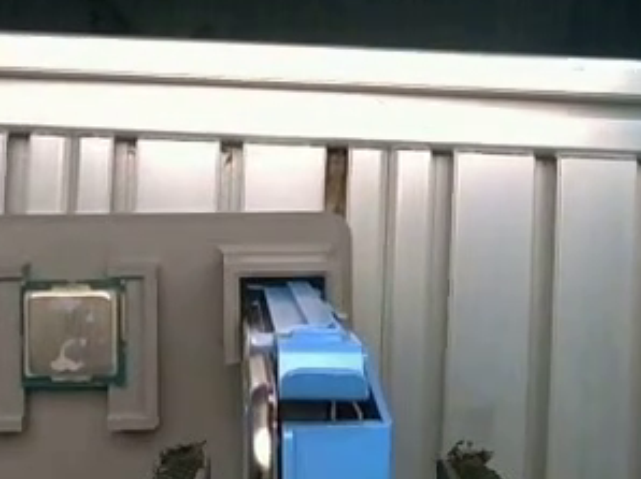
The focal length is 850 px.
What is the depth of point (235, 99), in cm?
32.1
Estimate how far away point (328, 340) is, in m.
0.172
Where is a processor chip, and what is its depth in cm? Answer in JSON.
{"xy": [74, 340], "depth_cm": 29.6}
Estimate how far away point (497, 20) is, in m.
1.156
